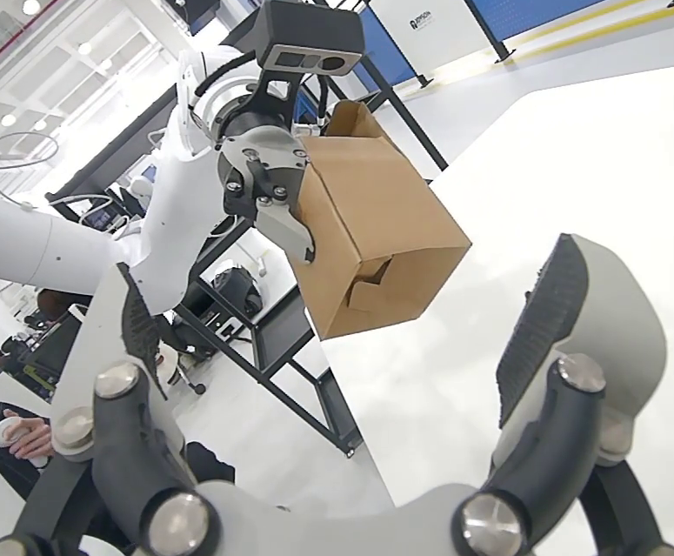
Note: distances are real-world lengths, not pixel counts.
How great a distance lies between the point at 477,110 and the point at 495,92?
0.194m

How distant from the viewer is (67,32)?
4.157 meters

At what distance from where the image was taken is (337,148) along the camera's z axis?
11.17 inches

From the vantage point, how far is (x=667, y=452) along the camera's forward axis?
0.833 ft

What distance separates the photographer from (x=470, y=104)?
2.972 meters

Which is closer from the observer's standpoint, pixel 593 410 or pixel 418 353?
pixel 593 410

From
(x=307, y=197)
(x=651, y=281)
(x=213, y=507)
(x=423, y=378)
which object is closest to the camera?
(x=213, y=507)

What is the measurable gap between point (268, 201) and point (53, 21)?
16.779 feet

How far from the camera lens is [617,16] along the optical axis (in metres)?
2.257

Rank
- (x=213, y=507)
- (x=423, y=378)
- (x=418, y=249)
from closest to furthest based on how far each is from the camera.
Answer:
(x=213, y=507), (x=418, y=249), (x=423, y=378)

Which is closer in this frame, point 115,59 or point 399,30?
point 399,30

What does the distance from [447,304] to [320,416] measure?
93.9 cm

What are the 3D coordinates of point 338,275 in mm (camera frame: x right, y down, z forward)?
(0, 1, 247)

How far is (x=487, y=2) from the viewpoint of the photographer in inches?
117.09

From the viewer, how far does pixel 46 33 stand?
3.879 meters

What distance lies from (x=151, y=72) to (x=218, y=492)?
5724 mm

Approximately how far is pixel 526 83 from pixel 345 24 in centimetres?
277.8

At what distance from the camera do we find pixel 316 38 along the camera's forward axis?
0.809 ft

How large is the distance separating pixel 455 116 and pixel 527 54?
757 mm

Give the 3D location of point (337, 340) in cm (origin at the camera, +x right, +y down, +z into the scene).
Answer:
(-0.2, 9.4, 61.8)

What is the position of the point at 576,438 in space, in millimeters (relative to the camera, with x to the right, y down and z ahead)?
(40, 27, 71)

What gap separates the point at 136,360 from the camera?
0.302 ft
